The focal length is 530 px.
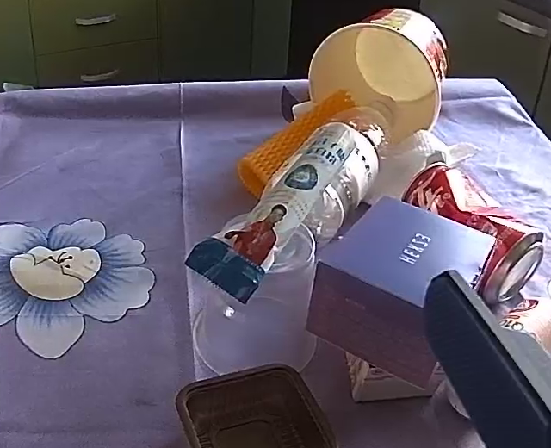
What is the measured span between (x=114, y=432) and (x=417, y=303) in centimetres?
17.9

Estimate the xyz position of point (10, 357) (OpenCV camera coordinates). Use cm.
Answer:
(-16.6, 9.2, 30.5)

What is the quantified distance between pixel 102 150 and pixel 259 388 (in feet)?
1.037

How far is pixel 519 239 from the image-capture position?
341 mm

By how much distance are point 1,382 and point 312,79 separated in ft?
1.244

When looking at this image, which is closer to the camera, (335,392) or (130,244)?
(335,392)

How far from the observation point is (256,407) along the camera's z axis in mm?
293

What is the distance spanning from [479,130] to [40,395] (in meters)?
0.534

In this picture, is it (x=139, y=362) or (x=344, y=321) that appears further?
(x=139, y=362)

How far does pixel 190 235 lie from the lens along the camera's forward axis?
41.8cm

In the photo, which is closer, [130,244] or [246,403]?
[246,403]

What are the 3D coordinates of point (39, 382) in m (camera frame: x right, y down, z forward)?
(-0.141, 0.104, 0.295)

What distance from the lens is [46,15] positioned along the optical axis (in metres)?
1.614

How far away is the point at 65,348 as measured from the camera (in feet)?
1.047

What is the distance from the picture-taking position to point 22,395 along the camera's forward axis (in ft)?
0.937

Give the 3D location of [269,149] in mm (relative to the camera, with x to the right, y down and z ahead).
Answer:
(-5, -65, 458)

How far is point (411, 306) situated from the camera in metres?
0.249

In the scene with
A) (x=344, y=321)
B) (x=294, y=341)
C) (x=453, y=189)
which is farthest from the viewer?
(x=453, y=189)

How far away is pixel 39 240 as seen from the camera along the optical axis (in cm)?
39.1

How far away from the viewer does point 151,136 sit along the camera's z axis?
1.737 feet

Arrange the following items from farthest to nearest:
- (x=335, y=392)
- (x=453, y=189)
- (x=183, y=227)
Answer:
(x=183, y=227) > (x=453, y=189) > (x=335, y=392)

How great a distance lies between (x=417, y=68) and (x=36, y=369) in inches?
15.26

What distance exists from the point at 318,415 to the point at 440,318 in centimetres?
18.2
